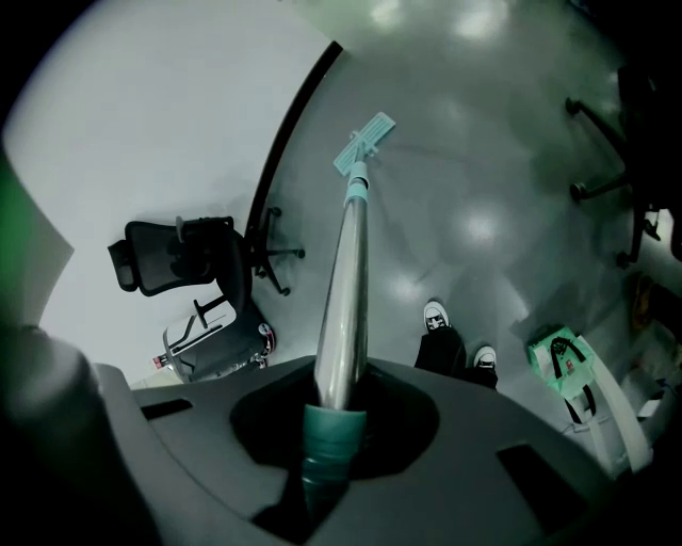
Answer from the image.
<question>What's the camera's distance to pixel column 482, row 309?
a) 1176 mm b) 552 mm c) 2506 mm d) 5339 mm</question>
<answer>b) 552 mm</answer>
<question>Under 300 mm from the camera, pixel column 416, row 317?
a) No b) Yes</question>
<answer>a) No</answer>
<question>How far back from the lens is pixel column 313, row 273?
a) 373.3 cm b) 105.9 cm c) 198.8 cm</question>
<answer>b) 105.9 cm</answer>
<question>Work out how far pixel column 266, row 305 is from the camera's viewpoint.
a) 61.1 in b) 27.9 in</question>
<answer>a) 61.1 in</answer>
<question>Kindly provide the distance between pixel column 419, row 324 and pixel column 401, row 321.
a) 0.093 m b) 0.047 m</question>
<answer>a) 0.093 m</answer>
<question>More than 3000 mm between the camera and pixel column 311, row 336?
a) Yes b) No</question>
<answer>b) No</answer>
